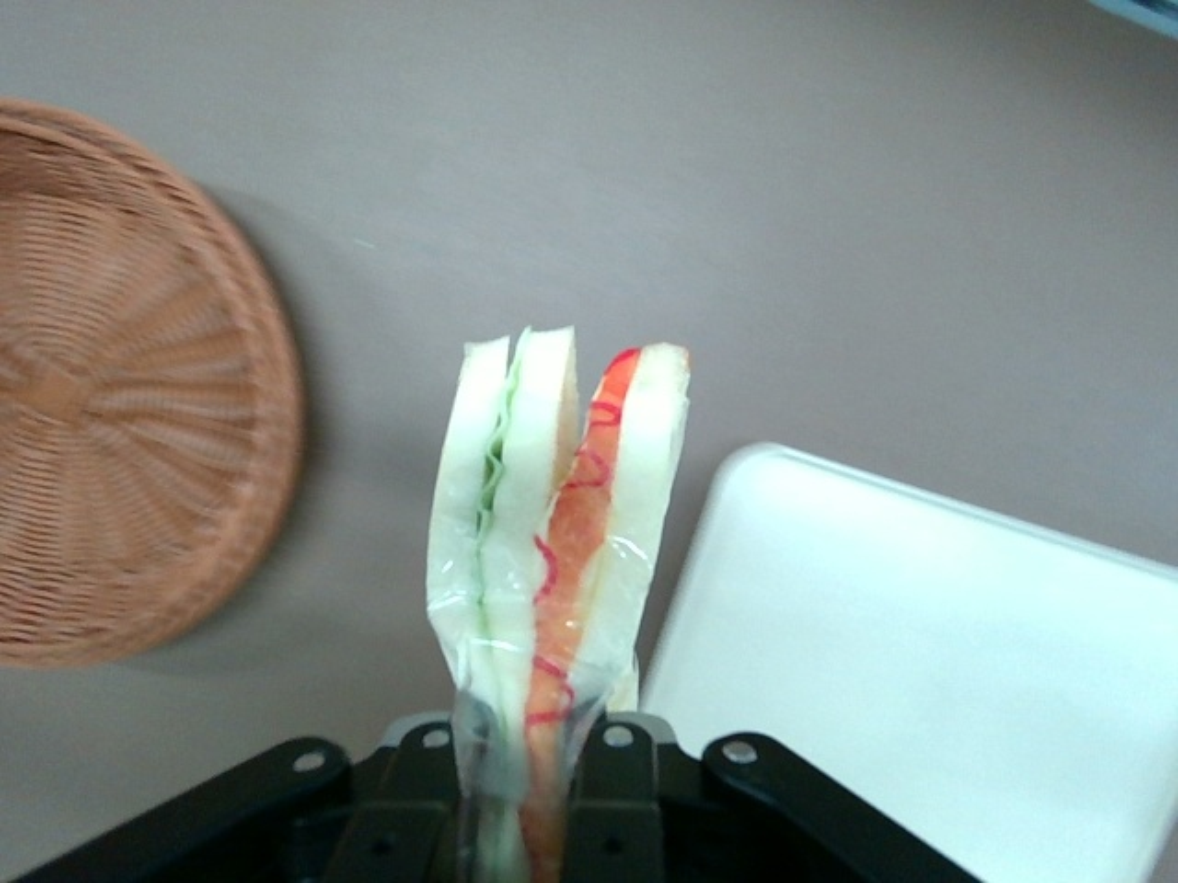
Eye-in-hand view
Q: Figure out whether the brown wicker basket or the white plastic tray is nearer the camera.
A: That would be the brown wicker basket.
